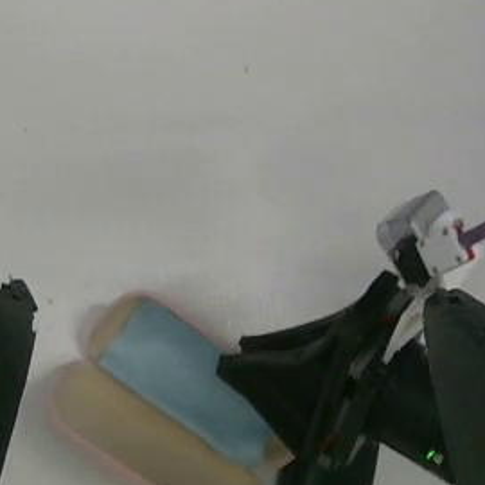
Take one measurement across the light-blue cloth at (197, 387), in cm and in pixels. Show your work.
True size: about 4.8 cm
Endpoints: (175, 419), (219, 357)
Apparent size = sqrt((219 - 175)^2 + (419 - 357)^2) = 76 px
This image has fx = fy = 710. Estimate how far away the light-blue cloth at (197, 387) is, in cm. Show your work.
Distance = focal length * true size / apparent size = 710 * 4.8 / 76 = 44.8 cm
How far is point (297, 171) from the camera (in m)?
0.555
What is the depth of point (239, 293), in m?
0.508
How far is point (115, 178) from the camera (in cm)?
48.8
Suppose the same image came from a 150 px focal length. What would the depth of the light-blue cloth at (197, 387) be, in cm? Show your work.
Distance = focal length * true size / apparent size = 150 * 4.8 / 76 = 9.5 cm
